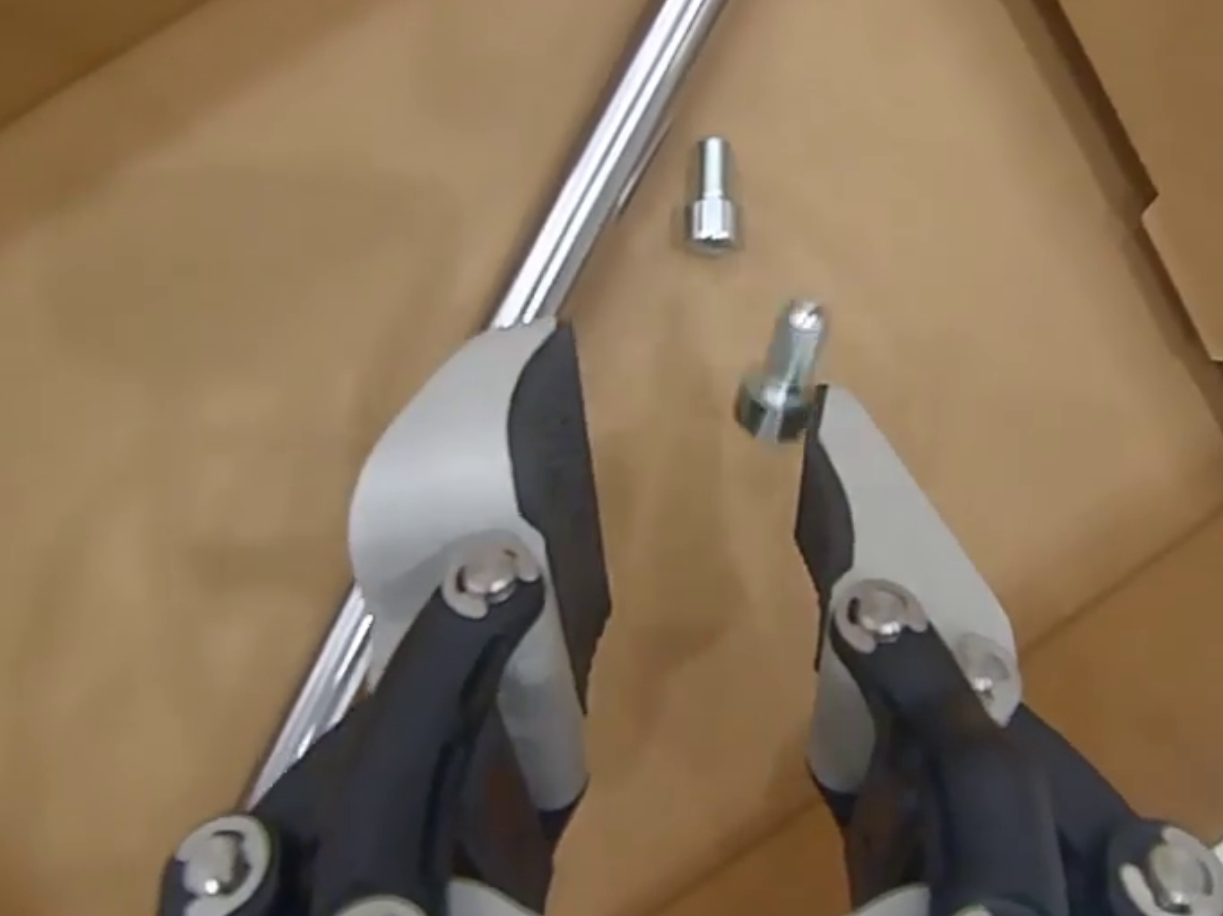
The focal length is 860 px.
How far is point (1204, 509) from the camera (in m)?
0.198
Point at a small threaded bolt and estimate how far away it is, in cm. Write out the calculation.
Location: (711, 219)
Endpoints: (711, 137), (711, 253)
Apparent size = 253 - 137 = 116 px
Physical size ≈ 2.3 cm
Distance = focal length · physical size / apparent size = 860 · 2.3 / 116 = 17.1 cm
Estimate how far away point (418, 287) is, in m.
0.165
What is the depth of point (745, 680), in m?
0.185
